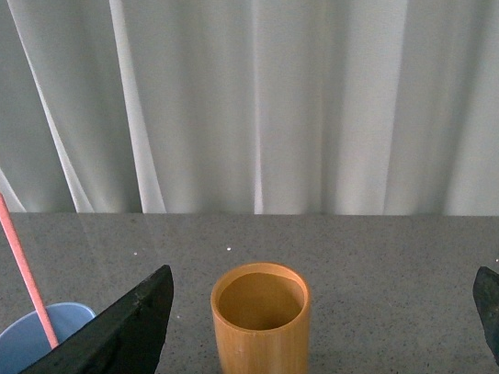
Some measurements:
Distance the end effector must still advance to draw even with the blue cup seen at (34,337) in millimetres?
=> 136
From the tips of the fingers, how far is it to the holder seen at (261,335) in millimetres?
=> 188
Is the blue cup seen at (34,337) leftwards compared to the claw? Yes or no?
=> Yes.
